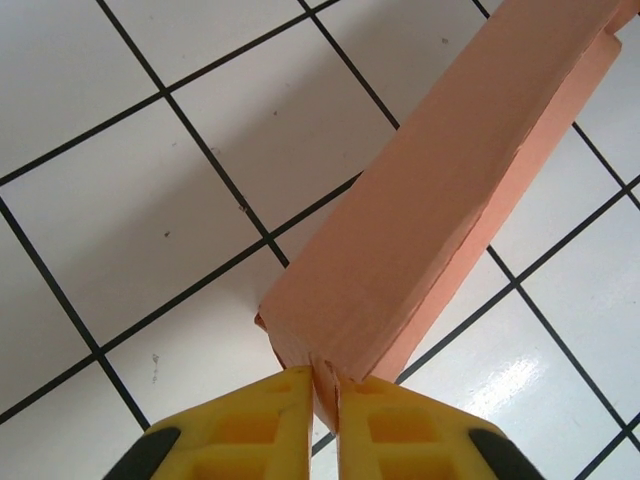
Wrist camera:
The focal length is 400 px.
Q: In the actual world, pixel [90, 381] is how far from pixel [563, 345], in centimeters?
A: 24.9 centimeters
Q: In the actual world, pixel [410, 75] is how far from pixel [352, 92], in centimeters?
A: 3.9 centimeters
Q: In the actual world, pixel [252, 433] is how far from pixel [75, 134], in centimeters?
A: 20.0 centimeters
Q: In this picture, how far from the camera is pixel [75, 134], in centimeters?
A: 20.7 centimeters
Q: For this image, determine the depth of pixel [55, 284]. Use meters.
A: 0.193 meters
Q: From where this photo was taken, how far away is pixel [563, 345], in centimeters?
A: 22.1 centimeters
